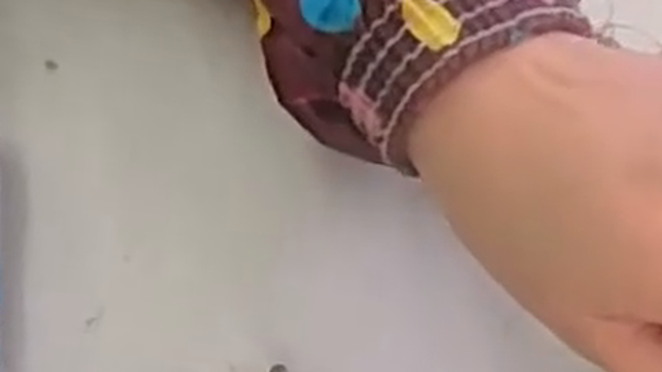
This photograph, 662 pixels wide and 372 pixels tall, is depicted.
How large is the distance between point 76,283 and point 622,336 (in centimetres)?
17.5

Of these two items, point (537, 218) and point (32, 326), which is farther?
point (32, 326)

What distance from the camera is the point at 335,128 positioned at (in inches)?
11.52

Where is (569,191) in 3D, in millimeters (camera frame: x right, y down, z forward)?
(50, 1, 220)

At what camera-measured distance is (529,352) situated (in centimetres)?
31.7

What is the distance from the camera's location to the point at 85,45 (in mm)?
353

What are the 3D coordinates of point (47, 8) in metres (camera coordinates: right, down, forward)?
(-0.094, -0.058, 0.356)

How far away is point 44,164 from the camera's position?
0.341 metres

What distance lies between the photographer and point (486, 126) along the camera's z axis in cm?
24.0

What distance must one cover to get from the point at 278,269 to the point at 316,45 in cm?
9.1

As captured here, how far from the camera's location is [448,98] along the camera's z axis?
24.6cm

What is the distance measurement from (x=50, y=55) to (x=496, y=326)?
6.65 inches

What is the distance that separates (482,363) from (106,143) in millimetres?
139

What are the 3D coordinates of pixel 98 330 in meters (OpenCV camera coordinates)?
(-0.071, 0.044, 0.322)

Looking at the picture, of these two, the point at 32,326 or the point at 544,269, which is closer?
the point at 544,269

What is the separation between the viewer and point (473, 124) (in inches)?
9.55

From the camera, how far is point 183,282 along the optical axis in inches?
12.98

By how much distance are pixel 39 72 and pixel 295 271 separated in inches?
4.23

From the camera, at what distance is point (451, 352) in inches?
12.55
